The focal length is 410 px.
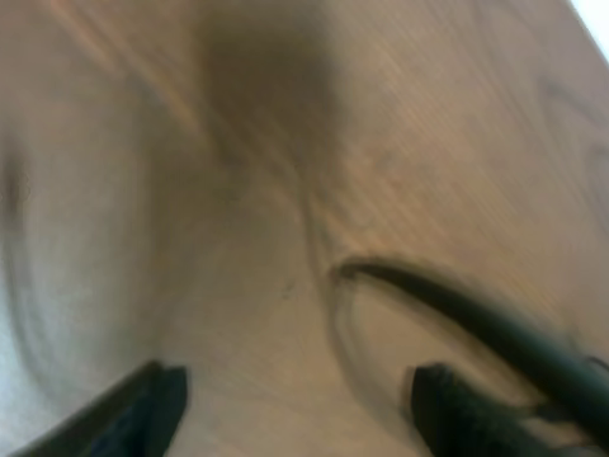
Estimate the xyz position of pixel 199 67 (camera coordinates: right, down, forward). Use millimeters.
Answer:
(-59, -91, 232)

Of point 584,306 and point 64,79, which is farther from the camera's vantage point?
point 584,306

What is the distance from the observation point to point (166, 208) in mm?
222

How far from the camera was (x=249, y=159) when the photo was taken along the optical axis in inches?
9.64

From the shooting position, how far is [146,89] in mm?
218

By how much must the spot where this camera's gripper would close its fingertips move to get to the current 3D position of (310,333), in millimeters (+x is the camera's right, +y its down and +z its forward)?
(6, 32, 167)

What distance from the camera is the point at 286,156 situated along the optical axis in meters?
0.256

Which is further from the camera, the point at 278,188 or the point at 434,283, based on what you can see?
the point at 434,283

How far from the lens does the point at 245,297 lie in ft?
0.795

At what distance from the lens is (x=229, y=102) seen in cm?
24.0

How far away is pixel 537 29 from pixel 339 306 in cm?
32.1

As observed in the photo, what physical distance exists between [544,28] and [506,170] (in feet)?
0.490

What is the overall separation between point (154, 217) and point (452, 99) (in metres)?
0.244

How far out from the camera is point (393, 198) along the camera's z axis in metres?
0.296

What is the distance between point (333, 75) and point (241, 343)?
0.593 feet

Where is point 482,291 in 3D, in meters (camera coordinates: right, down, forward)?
(0.146, 0.052, 0.338)

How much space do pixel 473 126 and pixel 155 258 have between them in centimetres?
26.7

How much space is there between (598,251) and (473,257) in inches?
7.23

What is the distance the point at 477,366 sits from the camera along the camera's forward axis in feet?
1.094

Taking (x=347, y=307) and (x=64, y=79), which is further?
(x=347, y=307)

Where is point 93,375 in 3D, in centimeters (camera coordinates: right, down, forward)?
(-10.6, 7.4, 20.4)

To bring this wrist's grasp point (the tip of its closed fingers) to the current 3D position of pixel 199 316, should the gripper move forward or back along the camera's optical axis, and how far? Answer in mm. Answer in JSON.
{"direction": "forward", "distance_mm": 135}

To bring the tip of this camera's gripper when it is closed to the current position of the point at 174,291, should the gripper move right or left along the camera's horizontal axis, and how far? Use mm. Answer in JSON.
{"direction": "left", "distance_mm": 68}

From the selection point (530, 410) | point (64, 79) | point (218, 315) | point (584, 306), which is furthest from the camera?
point (584, 306)

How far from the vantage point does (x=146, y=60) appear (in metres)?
0.218

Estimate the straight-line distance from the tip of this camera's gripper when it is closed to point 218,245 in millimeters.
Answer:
150

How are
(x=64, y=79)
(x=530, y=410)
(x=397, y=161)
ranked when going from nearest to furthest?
(x=64, y=79)
(x=397, y=161)
(x=530, y=410)
